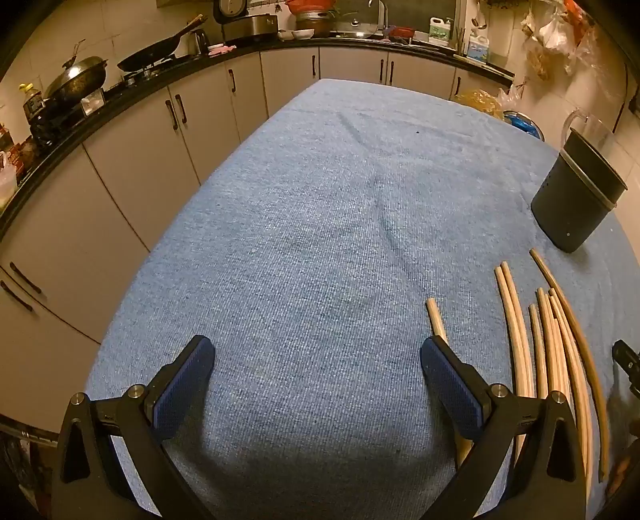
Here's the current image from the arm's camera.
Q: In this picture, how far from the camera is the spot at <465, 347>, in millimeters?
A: 107 mm.
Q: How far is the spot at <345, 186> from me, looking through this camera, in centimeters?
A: 17.8 cm.
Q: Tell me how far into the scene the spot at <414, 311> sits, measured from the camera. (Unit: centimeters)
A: 12.0 cm.
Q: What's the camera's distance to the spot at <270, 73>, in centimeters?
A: 109.9 cm.
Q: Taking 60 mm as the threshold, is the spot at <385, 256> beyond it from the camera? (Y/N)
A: Y.
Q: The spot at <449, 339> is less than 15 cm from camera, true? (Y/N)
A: Y.
